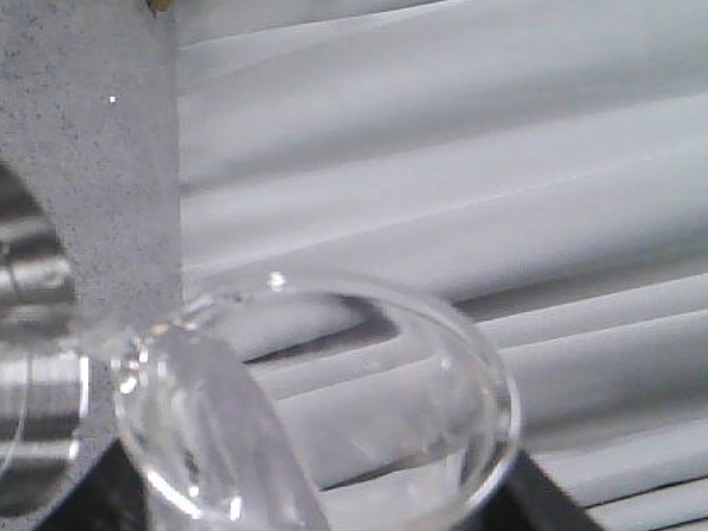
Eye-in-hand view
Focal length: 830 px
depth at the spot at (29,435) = 12 cm
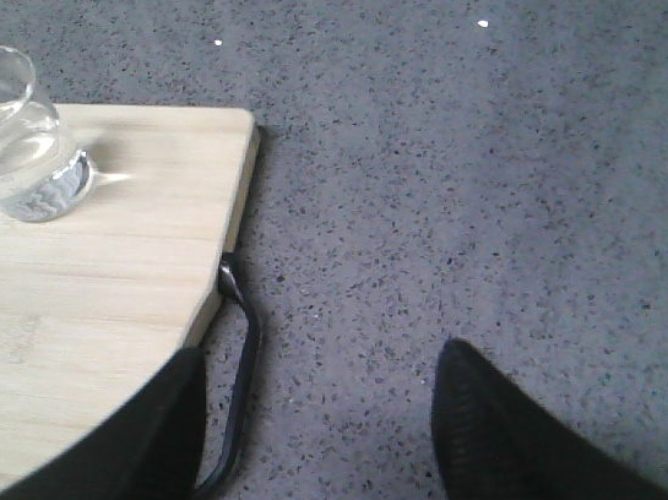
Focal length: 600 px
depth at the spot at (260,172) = 29 cm
